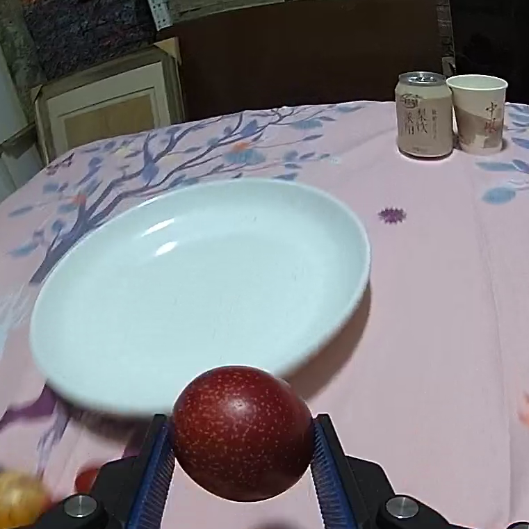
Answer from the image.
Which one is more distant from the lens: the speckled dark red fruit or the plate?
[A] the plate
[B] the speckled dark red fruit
A
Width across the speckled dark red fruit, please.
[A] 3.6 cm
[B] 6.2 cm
A
